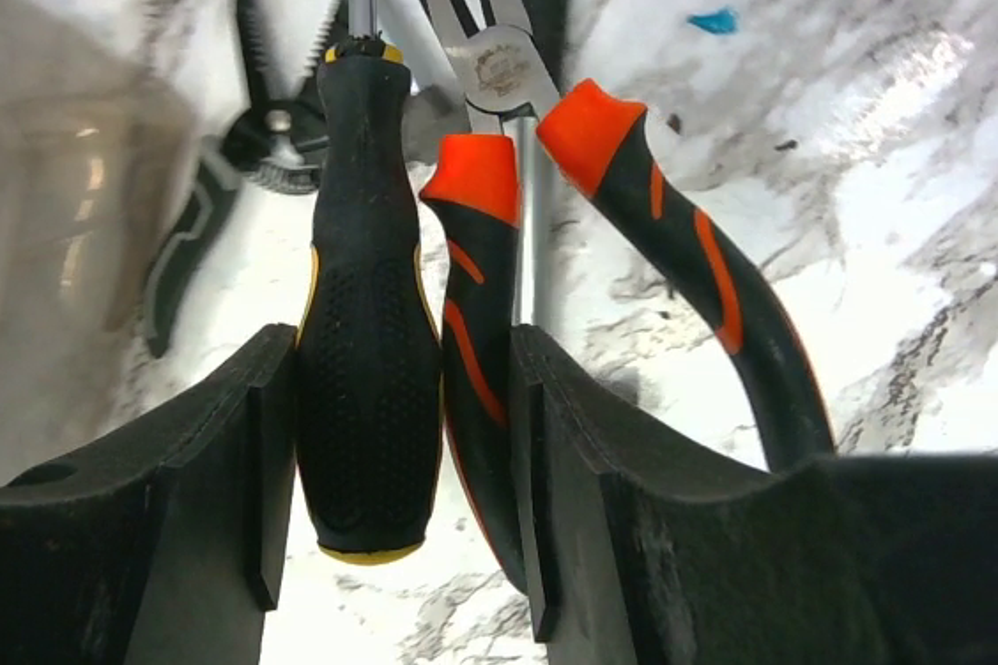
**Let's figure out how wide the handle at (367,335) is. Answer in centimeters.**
Approx. 2.2 centimetres

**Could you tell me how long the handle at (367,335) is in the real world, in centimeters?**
Approx. 9.8 centimetres

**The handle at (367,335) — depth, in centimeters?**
Approx. 12.5 centimetres

